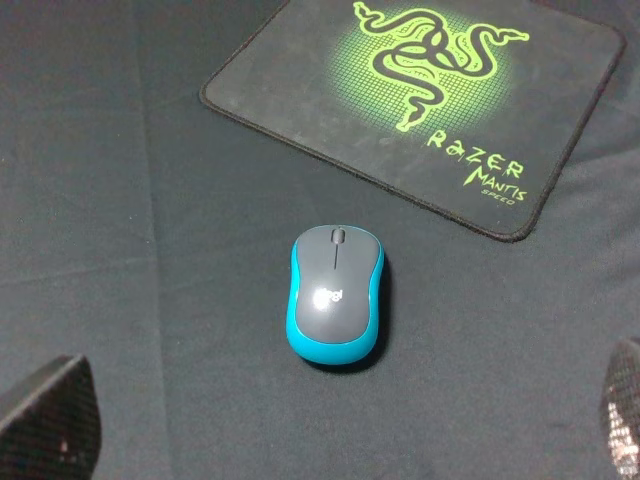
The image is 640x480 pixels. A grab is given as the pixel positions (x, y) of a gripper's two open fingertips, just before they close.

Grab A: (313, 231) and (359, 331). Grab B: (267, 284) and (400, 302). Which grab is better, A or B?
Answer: B

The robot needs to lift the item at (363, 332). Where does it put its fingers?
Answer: [[273, 294], [394, 305]]

